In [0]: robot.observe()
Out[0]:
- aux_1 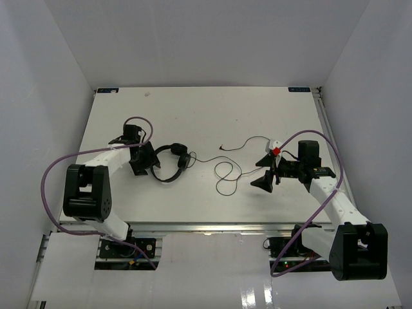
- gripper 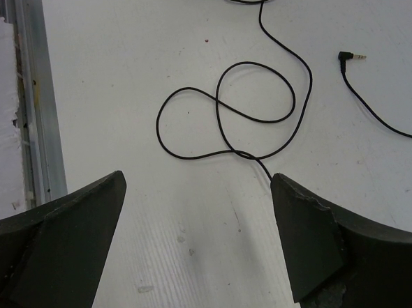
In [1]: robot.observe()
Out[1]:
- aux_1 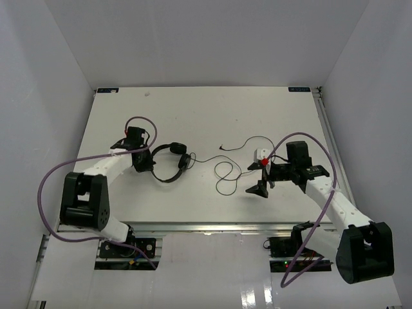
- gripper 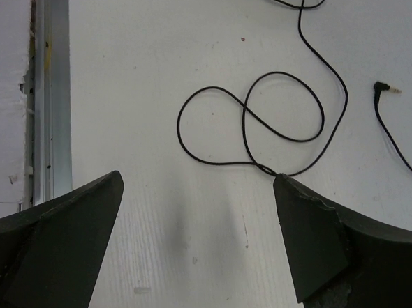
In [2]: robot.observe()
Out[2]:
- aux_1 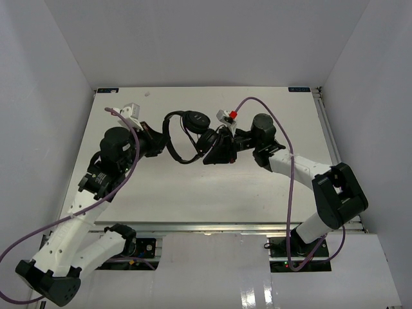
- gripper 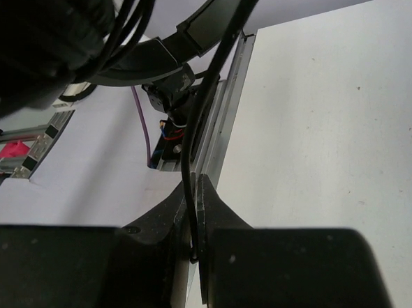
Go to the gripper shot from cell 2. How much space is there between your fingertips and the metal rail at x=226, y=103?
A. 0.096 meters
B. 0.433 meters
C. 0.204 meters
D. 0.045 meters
B

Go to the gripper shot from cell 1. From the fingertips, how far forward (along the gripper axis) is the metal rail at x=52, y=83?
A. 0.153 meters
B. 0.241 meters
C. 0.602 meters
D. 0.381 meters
A

